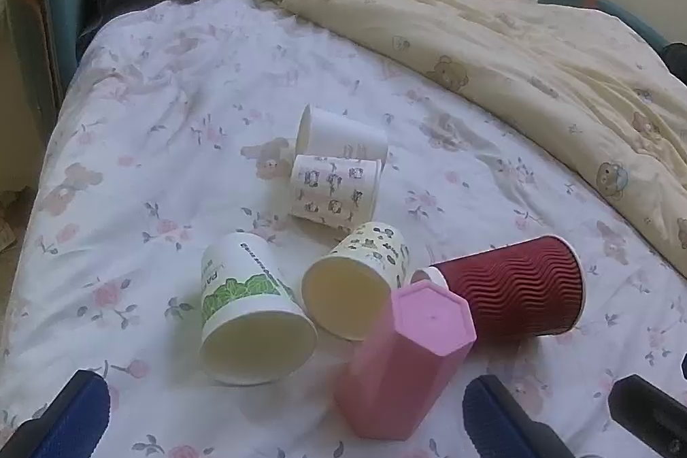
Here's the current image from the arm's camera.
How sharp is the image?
Slightly soft, but objects are clear.
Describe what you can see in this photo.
Several paper cups lie on their sides on a bed covered with a white sheet patterned with flowers and bears, along with a pink six-sided object. One cup is dark red with wavy ridges, and the others are pale, most with printed designs. A cream bear-print blanket lies along the upper right, and dark gripper parts show at the bottom edge.
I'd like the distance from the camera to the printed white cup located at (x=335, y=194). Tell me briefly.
Approximately 0.335 m.
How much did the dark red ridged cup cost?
I can't tell its price from the photo.
